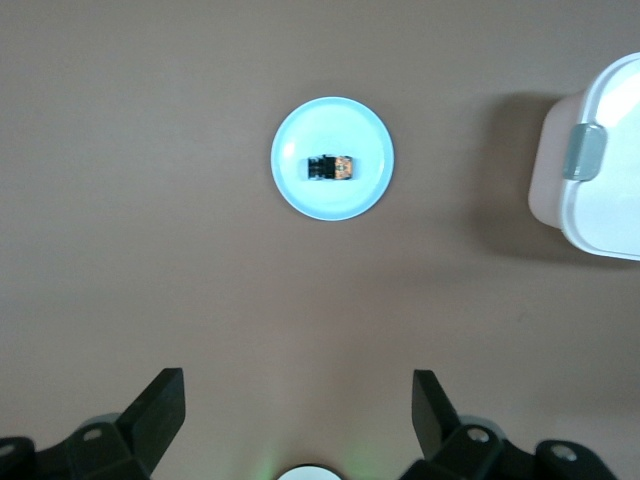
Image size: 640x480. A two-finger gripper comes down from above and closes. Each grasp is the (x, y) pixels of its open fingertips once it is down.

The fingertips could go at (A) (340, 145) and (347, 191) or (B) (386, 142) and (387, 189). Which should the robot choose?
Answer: A

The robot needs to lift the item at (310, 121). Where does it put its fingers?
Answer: [[339, 148], [343, 188]]

